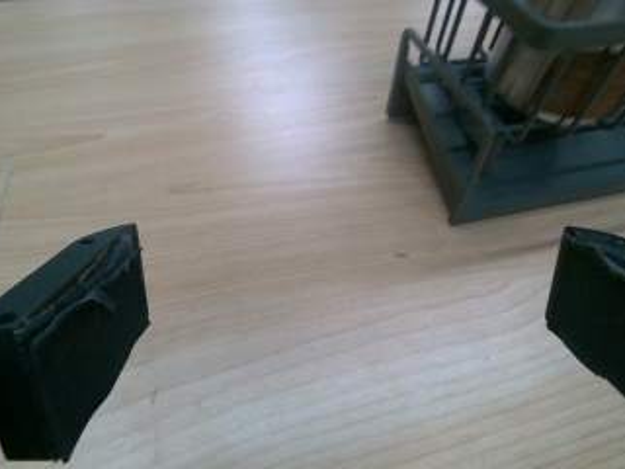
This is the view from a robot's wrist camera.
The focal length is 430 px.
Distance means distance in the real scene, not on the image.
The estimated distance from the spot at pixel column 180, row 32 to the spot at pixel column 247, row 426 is 30.5 centimetres.
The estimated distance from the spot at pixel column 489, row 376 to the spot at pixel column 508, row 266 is 6.0 centimetres.
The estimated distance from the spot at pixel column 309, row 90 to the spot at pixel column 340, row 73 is 3.3 centimetres.
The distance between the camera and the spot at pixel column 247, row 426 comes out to 16.0 centimetres.
